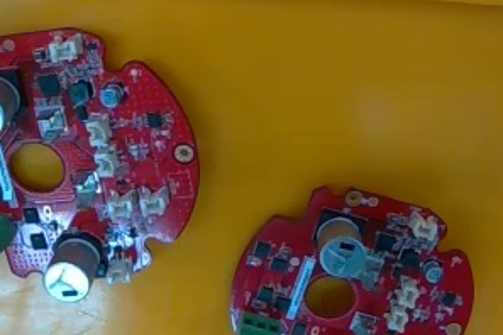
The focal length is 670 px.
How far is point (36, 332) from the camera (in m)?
0.257
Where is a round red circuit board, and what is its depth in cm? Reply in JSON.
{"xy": [407, 307], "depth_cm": 24.9}
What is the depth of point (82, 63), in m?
0.207
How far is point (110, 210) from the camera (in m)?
0.223
